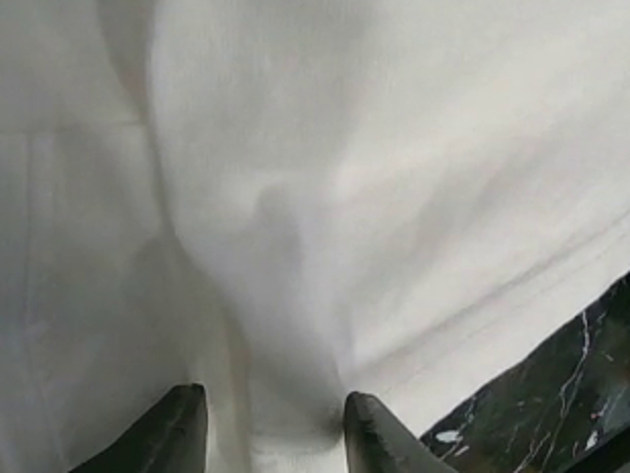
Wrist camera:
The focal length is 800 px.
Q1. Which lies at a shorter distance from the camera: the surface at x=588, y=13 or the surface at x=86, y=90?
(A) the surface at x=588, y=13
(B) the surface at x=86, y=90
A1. (B) the surface at x=86, y=90

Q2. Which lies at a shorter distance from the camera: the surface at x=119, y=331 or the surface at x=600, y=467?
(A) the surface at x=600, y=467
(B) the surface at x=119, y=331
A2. (B) the surface at x=119, y=331

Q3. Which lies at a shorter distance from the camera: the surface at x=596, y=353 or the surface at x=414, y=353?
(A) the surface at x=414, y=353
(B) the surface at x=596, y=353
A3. (A) the surface at x=414, y=353

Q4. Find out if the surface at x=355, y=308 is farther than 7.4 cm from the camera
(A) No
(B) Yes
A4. (B) Yes

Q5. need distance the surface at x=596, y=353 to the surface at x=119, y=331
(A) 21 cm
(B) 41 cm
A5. (A) 21 cm

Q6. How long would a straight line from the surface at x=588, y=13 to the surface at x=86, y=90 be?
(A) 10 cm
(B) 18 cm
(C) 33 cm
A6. (A) 10 cm

